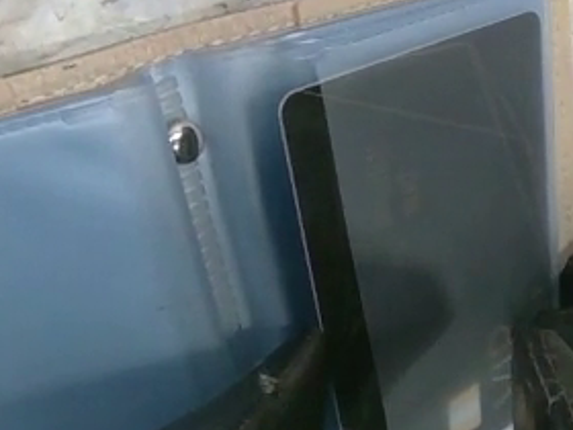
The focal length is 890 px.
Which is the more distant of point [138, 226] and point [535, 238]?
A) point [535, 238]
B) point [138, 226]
A)
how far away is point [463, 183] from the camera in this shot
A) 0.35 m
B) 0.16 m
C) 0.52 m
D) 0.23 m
B)
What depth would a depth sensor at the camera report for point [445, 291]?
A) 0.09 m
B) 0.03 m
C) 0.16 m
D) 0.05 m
C)
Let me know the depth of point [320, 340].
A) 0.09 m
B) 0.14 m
B)
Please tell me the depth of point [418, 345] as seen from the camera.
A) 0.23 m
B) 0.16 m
B)
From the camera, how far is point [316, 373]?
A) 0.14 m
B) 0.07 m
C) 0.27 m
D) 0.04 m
A)
